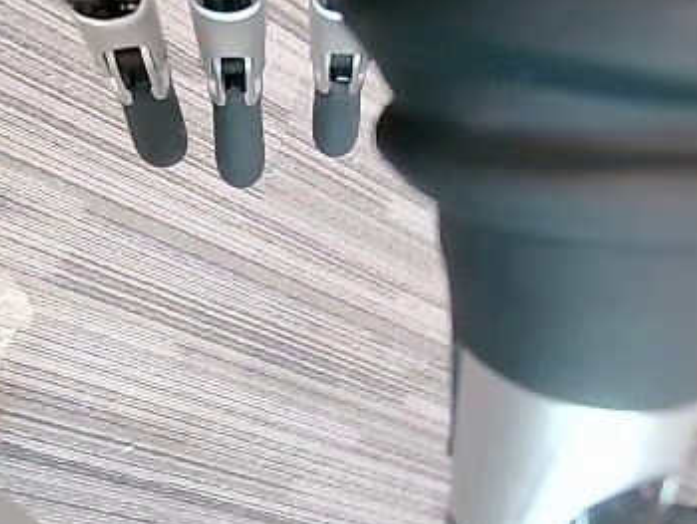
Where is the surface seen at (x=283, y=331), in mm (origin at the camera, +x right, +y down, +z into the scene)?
(-68, 72, 623)

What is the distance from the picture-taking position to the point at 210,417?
1.880 feet

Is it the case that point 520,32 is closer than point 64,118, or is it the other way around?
point 520,32

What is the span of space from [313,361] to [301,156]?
0.222 m

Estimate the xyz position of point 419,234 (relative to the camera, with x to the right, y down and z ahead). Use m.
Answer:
(0.083, -0.034, 0.737)

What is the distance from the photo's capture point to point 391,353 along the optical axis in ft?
2.296

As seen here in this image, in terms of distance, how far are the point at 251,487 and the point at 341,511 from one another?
11.3 centimetres

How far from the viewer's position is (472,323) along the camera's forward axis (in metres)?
0.065

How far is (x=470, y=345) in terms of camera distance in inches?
2.63

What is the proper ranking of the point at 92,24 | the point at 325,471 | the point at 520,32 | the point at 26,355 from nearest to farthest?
the point at 520,32, the point at 92,24, the point at 26,355, the point at 325,471

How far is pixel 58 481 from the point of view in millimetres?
494

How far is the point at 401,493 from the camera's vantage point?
2.282 ft

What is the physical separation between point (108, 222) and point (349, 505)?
39.1 centimetres

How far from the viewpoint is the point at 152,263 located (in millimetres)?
549

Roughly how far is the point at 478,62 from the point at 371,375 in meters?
0.648

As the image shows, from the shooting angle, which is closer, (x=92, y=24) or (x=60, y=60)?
(x=92, y=24)

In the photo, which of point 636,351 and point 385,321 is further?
point 385,321

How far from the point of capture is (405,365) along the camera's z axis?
71.1 cm

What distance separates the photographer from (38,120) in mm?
497

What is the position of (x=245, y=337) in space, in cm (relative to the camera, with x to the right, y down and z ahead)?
(-10.4, 7.6, 59.8)

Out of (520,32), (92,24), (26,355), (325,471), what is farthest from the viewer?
(325,471)

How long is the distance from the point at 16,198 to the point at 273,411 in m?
0.318

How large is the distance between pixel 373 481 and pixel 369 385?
0.341 ft
